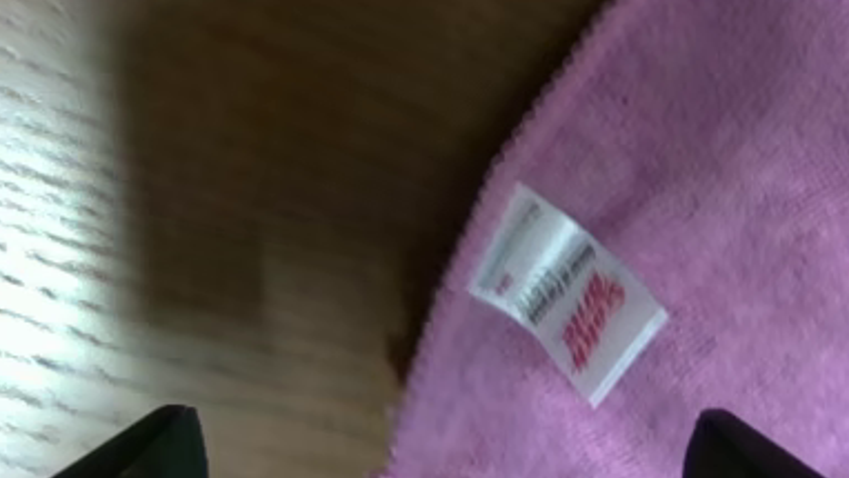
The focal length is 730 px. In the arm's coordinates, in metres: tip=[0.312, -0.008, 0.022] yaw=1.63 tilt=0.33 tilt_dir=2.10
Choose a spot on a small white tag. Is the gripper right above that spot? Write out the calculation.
Small white tag: at (550, 276)
Going straight down, the gripper lands at: (376, 325)
Gap right in the picture: about 0.030 m
Gap up in the picture: about 0.007 m
Picture right, in the arm's axes = (cos(yaw), sin(yaw)) = (cos(1.63), sin(1.63)) = (-0.059, 0.998)
Picture up, in the arm's axes = (-sin(yaw), cos(yaw)) = (-0.998, -0.059)
Move = gap right * picture right + gap up * picture up = 0.030 * (-0.059, 0.998) + 0.007 * (-0.998, -0.059) = (-0.009, 0.030) m
Target = tip + move = (0.312, -0.008) + (-0.009, 0.030) = (0.303, 0.022) m
Length of the move = sqrt((-0.009)^2 + 0.030^2) = 0.031 m
Lined up (within 0.02 m)? 0.031 >= 0.02, so no
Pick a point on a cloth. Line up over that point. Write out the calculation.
Cloth: at (830, 130)
Going straight down, the gripper lands at: (376, 325)
Gap right in the picture: about 0.088 m
Gap up in the picture: about 0.031 m
Picture right, in the arm's axes = (cos(yaw), sin(yaw)) = (cos(1.63), sin(1.63)) = (-0.059, 0.998)
Picture up, in the arm's axes = (-sin(yaw), cos(yaw)) = (-0.998, -0.059)
Move = gap right * picture right + gap up * picture up = 0.088 * (-0.059, 0.998) + 0.031 * (-0.998, -0.059) = (-0.036, 0.086) m
Target = tip + move = (0.312, -0.008) + (-0.036, 0.086) = (0.276, 0.078) m
Length of the move = sqrt((-0.036)^2 + 0.086^2) = 0.093 m
Lined up before the move (within 0.02 m)? 0.093 >= 0.02, so no
